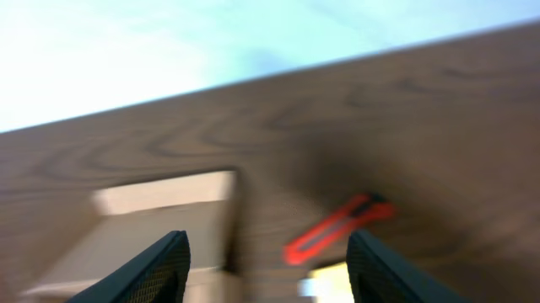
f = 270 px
### Along the gripper's pointing direction, how far is the fingertip plane from the red cutter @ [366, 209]?
Options: 0.221 m | 1.421 m | 0.411 m | 0.764 m
0.221 m

### Where does the red cutter sit laterally compared with the fingertips?
Options: left by 0.127 m | right by 0.127 m
right by 0.127 m

